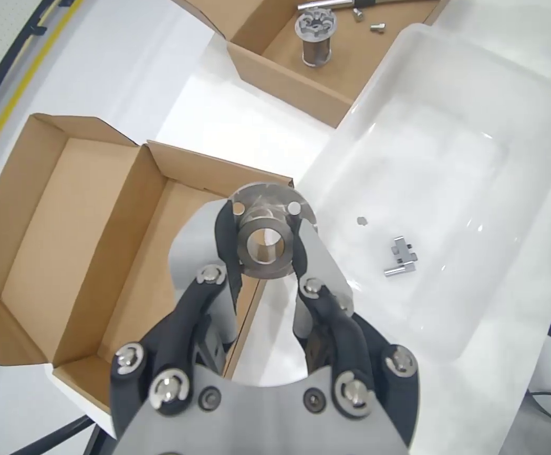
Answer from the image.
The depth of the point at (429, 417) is 0.288 m.
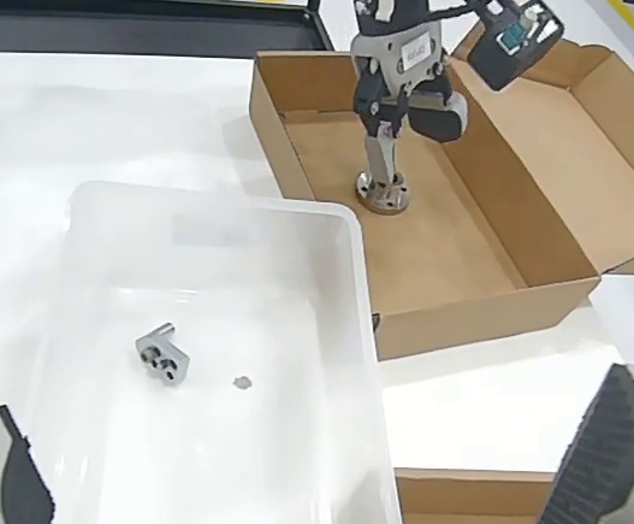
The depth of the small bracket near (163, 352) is 0.417 m.
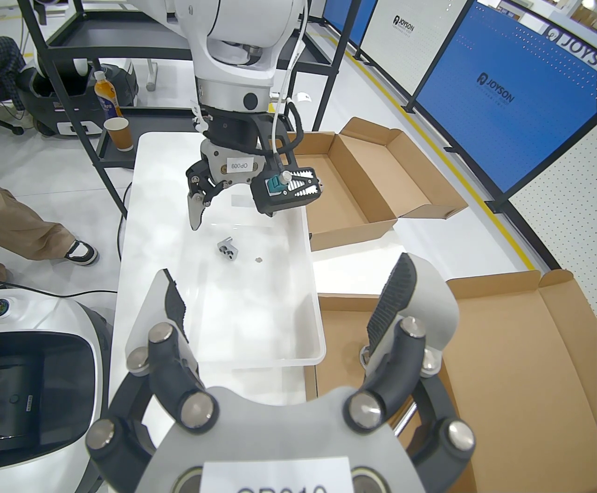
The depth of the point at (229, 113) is 0.221 m.
